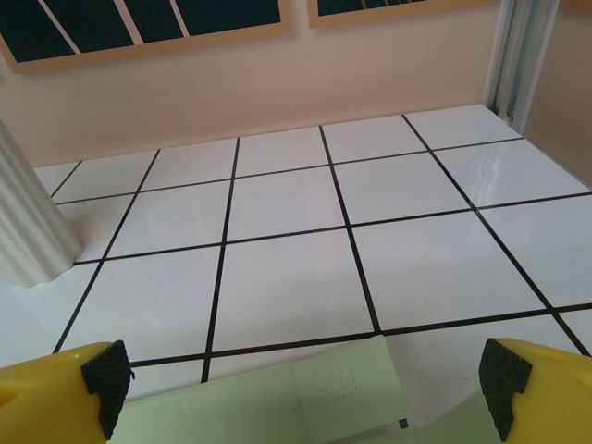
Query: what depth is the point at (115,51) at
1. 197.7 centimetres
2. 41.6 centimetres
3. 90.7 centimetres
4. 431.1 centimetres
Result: 2
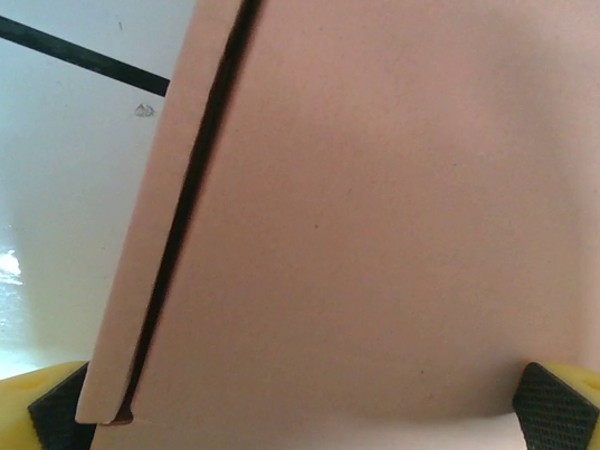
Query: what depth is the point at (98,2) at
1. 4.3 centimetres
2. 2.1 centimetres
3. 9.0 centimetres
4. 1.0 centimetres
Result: 3
